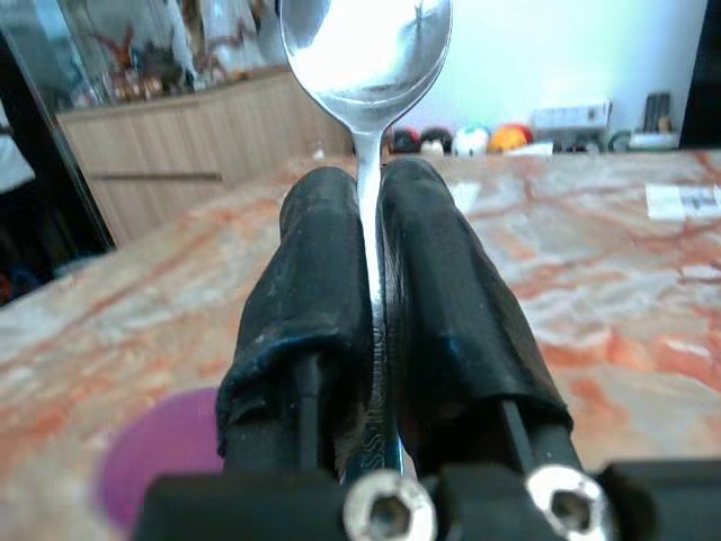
Find the distance between the surface at x=703, y=44 and the camera.
A: 1.928 m
B: 1.288 m
C: 0.861 m
Answer:
C
Which is at less depth: the surface at x=599, y=433 or the surface at x=674, y=191?
A: the surface at x=674, y=191
B: the surface at x=599, y=433
Answer:
B
Of the surface at x=539, y=212 and the surface at x=133, y=348, which has the smaller depth?
A: the surface at x=539, y=212
B: the surface at x=133, y=348
Answer:
B
What's the range from the camera to the surface at x=637, y=129?
A: 1.650 m
B: 1.129 m
C: 0.772 m
Answer:
B
